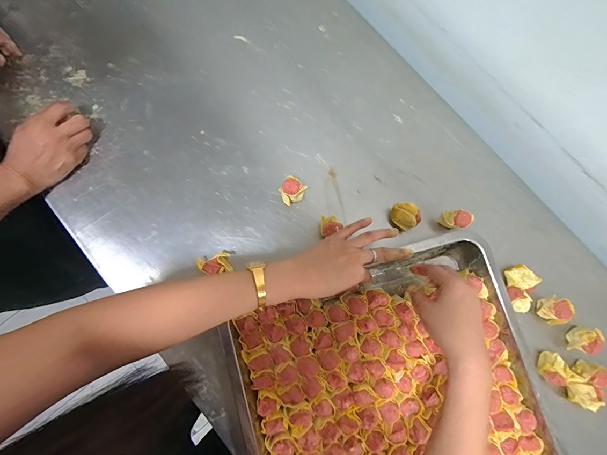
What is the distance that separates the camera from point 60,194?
1.566ft

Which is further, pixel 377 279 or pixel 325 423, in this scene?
pixel 377 279

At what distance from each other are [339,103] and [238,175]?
0.212m

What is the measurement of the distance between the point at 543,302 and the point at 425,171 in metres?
0.264

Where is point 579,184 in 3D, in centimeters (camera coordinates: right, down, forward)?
(45.6, -7.1, 51.0)

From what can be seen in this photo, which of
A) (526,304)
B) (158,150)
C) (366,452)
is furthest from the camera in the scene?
(158,150)

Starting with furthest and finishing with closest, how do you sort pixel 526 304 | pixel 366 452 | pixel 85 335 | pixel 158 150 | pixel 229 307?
pixel 158 150 > pixel 526 304 > pixel 366 452 > pixel 229 307 > pixel 85 335

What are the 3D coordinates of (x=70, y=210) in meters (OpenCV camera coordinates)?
(-0.360, -0.027, 0.476)

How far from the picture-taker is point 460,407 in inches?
11.37

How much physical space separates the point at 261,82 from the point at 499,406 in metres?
0.603

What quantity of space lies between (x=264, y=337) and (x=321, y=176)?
0.257 meters

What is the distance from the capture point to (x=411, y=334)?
16.89 inches

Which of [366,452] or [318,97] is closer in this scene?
[366,452]

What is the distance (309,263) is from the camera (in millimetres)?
370

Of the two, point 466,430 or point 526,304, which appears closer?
point 466,430

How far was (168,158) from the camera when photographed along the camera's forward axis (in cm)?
50.3

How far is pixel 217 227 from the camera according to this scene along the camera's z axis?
474mm

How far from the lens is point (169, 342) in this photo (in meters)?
0.313

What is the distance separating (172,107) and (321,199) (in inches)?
11.68

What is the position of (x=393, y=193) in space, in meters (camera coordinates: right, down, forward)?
(0.148, -0.056, 0.510)

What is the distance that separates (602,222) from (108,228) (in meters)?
0.827

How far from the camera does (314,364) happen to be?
0.420 m

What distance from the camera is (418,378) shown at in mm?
420
